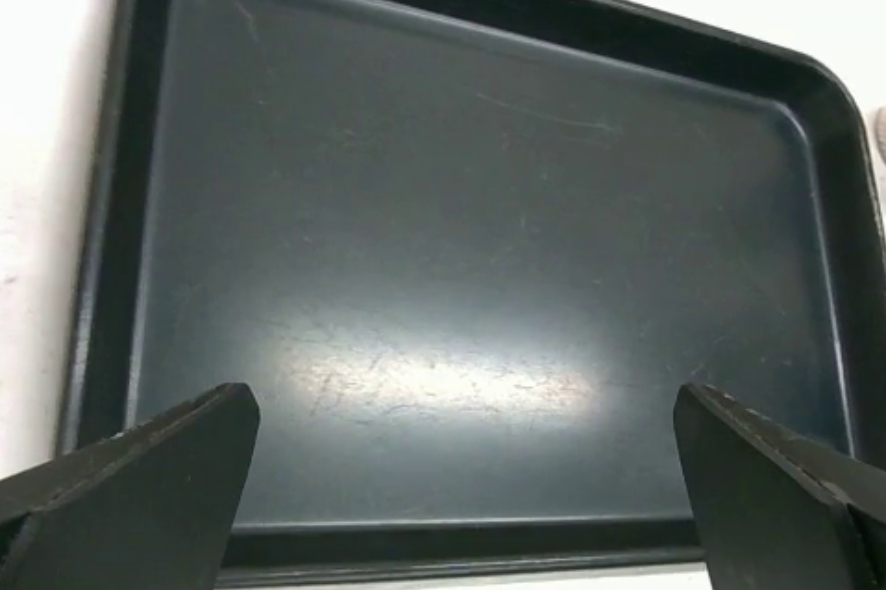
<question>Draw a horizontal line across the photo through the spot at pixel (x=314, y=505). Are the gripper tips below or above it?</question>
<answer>above</answer>
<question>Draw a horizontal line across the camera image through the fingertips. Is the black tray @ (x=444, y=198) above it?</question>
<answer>yes</answer>
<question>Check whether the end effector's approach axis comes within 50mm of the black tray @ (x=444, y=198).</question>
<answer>no</answer>
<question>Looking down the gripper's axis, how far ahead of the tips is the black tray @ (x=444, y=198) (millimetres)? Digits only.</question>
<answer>139</answer>
